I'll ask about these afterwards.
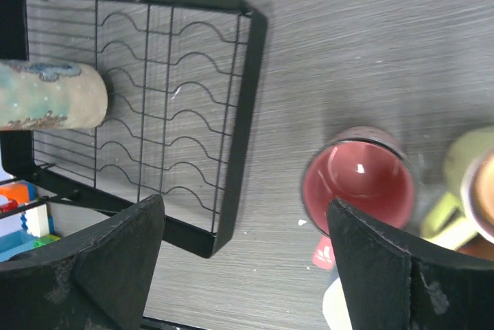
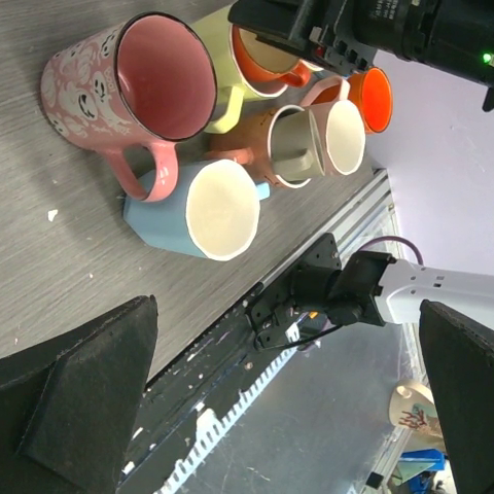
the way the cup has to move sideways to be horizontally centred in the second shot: left.
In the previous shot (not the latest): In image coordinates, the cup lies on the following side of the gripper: left.
